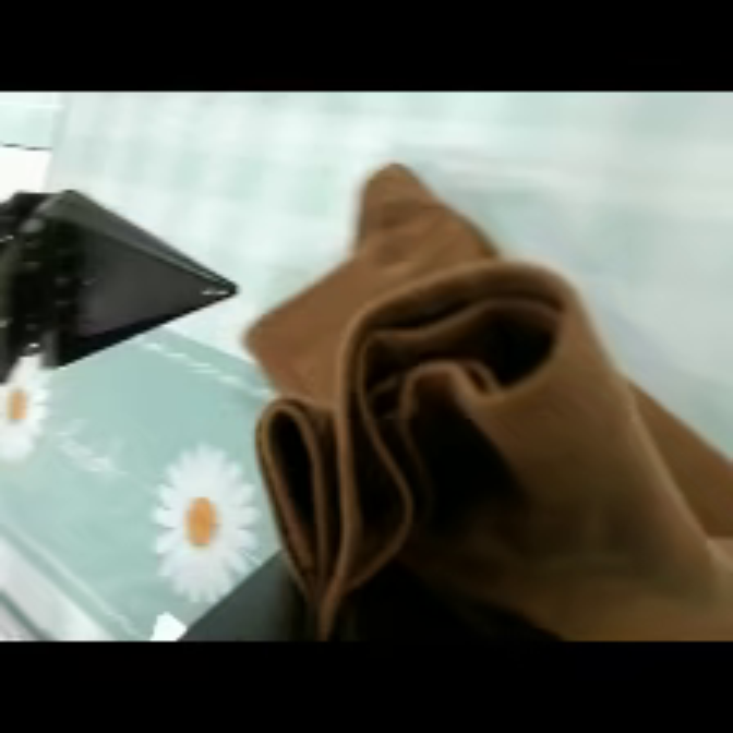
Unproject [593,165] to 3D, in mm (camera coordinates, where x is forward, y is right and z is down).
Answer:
(424, 155, -137)

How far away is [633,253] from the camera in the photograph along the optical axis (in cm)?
40.3

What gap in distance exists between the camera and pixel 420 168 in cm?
50.0

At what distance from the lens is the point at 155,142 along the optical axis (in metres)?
0.693

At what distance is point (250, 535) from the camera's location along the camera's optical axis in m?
0.560

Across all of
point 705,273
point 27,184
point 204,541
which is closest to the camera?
point 705,273

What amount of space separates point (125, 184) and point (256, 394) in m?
0.282

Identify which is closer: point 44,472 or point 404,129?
point 404,129

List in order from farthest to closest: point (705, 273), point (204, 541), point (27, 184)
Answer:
point (27, 184), point (204, 541), point (705, 273)

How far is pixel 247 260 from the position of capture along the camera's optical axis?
59.7 centimetres

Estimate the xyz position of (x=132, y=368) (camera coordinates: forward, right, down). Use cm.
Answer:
(67.7, -16.8, -3.5)

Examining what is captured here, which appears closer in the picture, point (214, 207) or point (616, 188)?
point (616, 188)

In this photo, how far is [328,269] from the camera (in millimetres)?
541

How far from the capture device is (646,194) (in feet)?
1.322

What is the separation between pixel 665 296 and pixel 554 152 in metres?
0.114

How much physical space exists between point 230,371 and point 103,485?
184 mm

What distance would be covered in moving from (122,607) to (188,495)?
0.122 m

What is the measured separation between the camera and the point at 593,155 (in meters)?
0.425

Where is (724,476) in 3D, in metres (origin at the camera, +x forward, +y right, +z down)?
(0.355, 0.191, 0.032)

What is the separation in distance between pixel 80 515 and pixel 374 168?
41.3 centimetres

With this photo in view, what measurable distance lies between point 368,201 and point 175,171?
242 mm

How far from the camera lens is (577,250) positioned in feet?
1.385

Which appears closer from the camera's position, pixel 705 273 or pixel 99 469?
pixel 705 273
